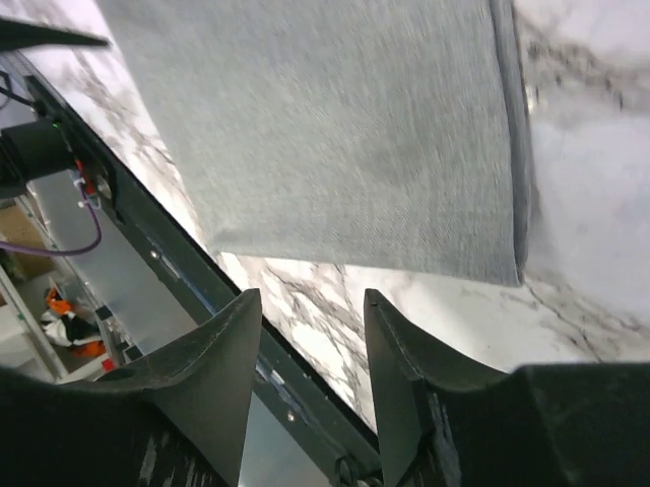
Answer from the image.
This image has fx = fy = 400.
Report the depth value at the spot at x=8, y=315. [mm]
1933
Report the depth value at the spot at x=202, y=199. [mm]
304
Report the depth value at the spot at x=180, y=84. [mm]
267
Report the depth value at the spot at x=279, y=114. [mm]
215
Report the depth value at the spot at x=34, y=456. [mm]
41
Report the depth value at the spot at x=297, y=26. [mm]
183
